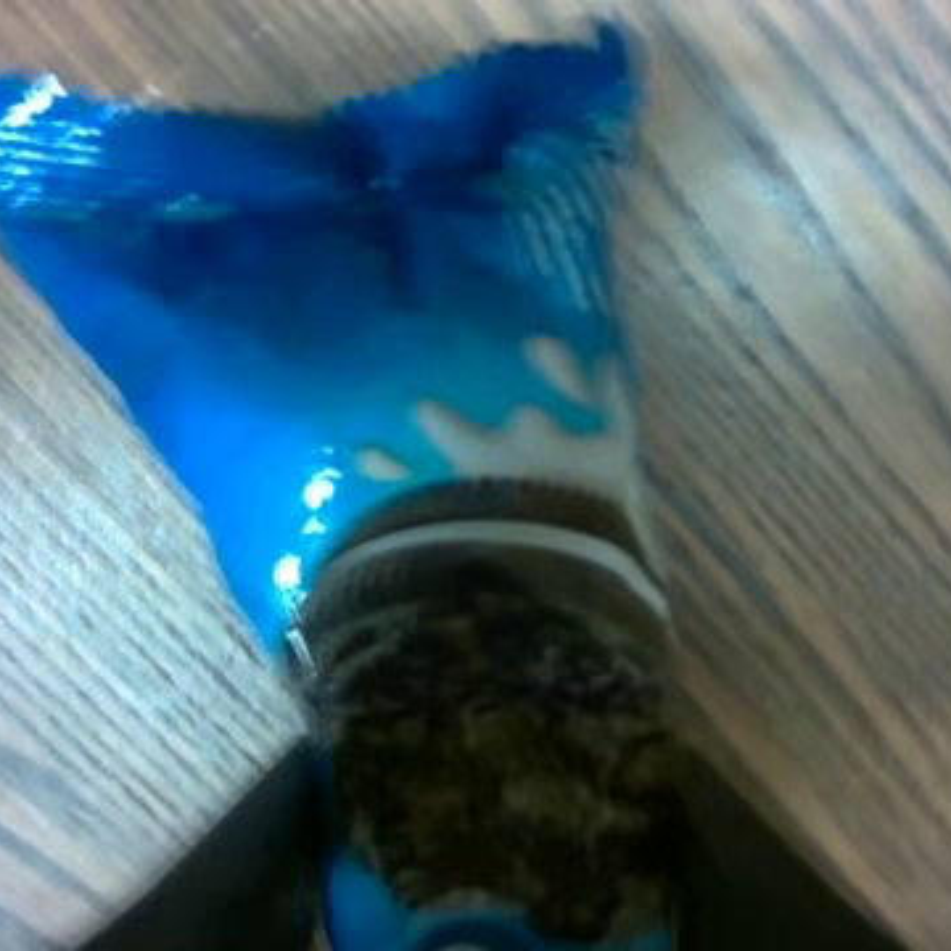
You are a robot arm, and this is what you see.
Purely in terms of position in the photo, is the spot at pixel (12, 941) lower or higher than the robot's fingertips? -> Lower.
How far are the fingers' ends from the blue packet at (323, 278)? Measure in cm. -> Approximately 5.8 cm.
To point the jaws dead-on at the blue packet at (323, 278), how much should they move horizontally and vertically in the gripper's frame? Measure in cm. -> Left: 1.7 cm, then up: 5.3 cm.
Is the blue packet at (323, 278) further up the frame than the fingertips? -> Yes.
